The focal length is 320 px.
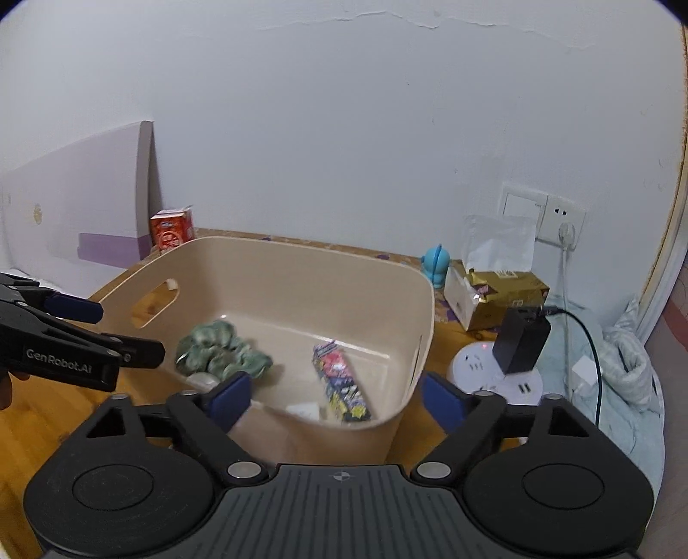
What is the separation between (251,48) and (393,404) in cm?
65.1

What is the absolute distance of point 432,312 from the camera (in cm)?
24.3

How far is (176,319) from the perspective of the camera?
358mm

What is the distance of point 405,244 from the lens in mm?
594

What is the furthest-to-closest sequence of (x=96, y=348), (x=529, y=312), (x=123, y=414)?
1. (x=529, y=312)
2. (x=96, y=348)
3. (x=123, y=414)

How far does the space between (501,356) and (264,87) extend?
0.60 metres

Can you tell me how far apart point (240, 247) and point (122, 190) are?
54.4 cm

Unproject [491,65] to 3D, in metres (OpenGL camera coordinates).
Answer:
(0.245, 0.386, -0.373)

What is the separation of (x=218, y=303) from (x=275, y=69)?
442 mm

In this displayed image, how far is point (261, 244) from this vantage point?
0.36 metres

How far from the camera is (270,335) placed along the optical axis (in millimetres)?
395

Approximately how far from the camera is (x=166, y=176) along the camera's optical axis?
2.198 ft

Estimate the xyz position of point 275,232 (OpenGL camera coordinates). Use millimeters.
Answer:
(-137, 148, -667)

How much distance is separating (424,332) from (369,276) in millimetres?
102

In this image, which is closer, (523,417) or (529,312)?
(523,417)

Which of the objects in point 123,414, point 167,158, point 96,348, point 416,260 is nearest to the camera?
point 123,414

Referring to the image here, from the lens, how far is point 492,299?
15.06 inches

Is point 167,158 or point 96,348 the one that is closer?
point 96,348

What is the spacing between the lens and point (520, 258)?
1.384 feet

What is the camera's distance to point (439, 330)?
417 millimetres

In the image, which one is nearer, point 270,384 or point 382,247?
point 270,384

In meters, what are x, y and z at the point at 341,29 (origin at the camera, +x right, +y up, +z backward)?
(0.002, 0.473, -0.406)

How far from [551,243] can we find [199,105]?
760mm
